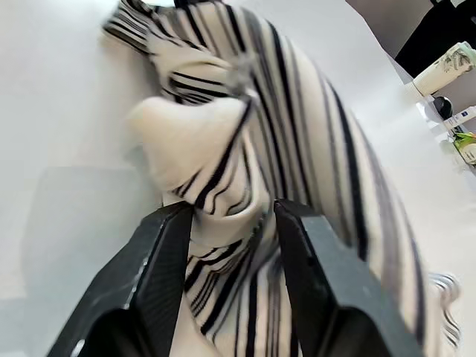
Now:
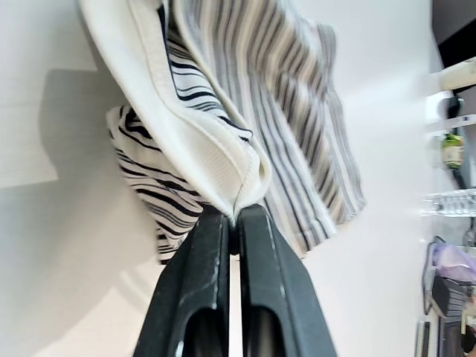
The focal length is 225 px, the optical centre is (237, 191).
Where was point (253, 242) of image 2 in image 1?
on the gripper
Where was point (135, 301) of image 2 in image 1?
out of view
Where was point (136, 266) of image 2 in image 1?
out of view
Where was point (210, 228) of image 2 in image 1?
on the gripper
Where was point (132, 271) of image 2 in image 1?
out of view
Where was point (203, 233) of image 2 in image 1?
on the gripper
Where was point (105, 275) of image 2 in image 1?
out of view
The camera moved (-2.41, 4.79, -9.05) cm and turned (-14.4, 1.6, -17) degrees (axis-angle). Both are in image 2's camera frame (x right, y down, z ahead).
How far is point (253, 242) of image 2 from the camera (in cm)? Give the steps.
Same point in image 1: it moves with the camera, so can't triangulate
Depth: about 6.7 cm
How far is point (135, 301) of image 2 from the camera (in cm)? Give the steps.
Same point in image 1: out of view, so can't triangulate
Depth: about 13.8 cm
